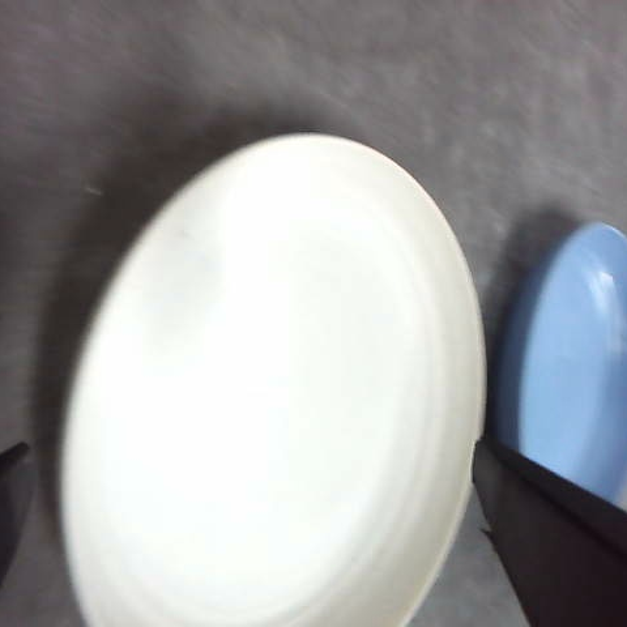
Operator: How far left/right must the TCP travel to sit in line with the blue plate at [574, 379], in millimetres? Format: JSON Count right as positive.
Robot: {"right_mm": 210}
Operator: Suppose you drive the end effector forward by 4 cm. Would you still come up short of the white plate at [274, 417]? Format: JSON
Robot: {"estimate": true}
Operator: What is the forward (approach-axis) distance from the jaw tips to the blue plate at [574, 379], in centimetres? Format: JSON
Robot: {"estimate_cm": 25.2}
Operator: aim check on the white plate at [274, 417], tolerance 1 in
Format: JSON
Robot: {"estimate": false}
